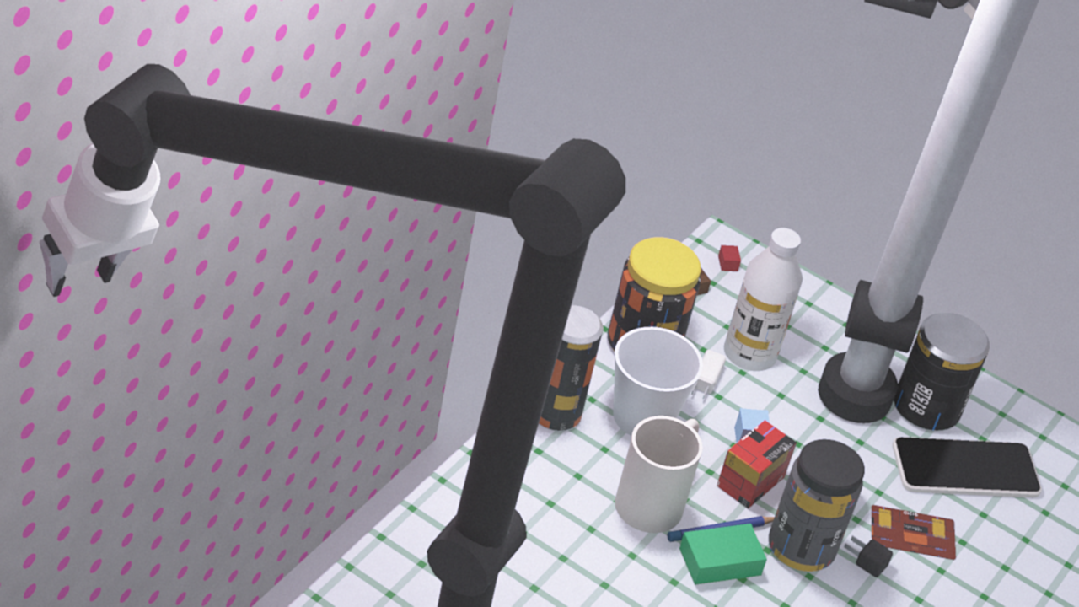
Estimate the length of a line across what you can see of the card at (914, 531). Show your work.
Real size ≈ 8.4 cm
Opposite edges: (872, 524), (954, 539)
Apparent size = sqrt((954 - 872)^2 + (539 - 524)^2) = 83 px
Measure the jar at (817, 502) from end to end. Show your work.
Real size ≈ 13.6 cm
Opposite edges: (794, 568), (840, 441)
Apparent size = sqrt((840 - 794)^2 + (568 - 441)^2) = 135 px
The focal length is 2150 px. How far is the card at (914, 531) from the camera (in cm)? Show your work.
Distance from the camera = focal length * real size / apparent size = 2150 * 8.4 / 83 = 217.6 cm
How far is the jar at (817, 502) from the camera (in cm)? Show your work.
Distance from the camera = focal length * real size / apparent size = 2150 * 13.6 / 135 = 216.6 cm
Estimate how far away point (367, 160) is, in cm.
159.4
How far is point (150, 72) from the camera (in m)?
1.73
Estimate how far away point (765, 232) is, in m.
3.43
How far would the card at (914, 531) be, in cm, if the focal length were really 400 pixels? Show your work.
Distance from the camera = focal length * real size / apparent size = 400 * 8.4 / 83 = 40.5 cm
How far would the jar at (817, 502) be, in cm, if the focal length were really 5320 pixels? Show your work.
Distance from the camera = focal length * real size / apparent size = 5320 * 13.6 / 135 = 535.9 cm
